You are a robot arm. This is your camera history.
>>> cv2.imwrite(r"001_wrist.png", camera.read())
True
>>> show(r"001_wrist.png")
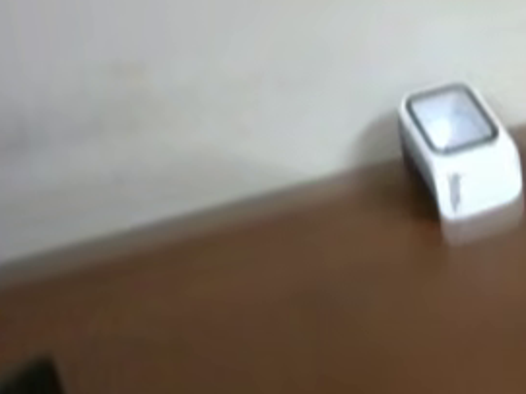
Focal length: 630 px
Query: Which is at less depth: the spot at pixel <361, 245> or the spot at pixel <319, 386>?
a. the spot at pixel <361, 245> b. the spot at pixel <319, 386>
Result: b
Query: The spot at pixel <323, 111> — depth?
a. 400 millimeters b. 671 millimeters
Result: b
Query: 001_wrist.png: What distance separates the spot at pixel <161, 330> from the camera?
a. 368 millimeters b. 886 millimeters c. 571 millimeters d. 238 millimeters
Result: c
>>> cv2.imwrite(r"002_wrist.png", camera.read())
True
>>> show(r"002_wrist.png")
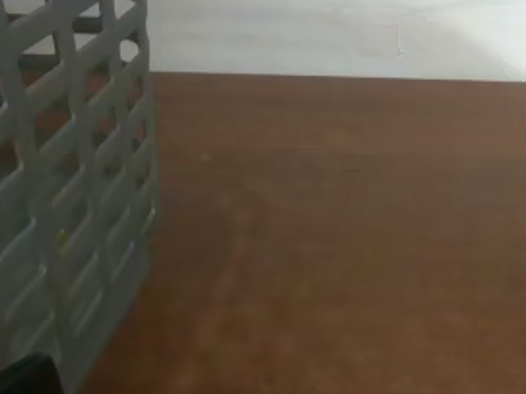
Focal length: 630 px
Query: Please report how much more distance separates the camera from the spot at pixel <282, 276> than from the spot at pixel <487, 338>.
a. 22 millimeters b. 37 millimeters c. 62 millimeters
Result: c
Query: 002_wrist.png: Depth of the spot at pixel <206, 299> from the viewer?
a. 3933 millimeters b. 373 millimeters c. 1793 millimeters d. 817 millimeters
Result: b
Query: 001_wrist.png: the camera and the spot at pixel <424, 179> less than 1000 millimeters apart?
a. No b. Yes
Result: b
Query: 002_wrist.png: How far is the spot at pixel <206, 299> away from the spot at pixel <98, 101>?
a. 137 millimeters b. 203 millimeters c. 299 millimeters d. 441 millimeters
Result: a
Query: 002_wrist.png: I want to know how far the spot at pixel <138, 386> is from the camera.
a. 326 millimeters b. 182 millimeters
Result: a
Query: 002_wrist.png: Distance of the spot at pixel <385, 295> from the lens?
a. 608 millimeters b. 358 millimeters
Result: b
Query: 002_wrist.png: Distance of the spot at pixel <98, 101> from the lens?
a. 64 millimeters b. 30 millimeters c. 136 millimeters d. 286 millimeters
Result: d
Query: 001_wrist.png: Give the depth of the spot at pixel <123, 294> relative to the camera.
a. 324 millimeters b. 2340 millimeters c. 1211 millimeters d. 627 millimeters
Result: d
